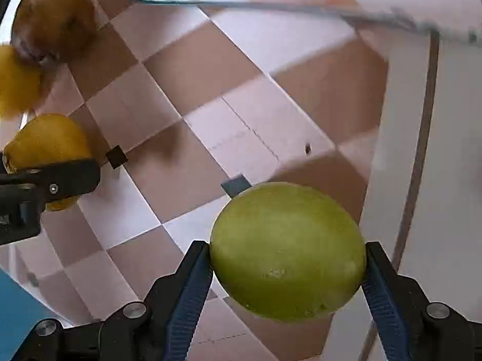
> For my depth test, please say which of the green apple near (285, 249) and the brown fruit near (53, 26) is the farther object.
(A) the green apple (B) the brown fruit
(B)
> Hey, how wide's the green apple near (285, 249)?
(A) 7.5 cm (B) 5.3 cm
(B)
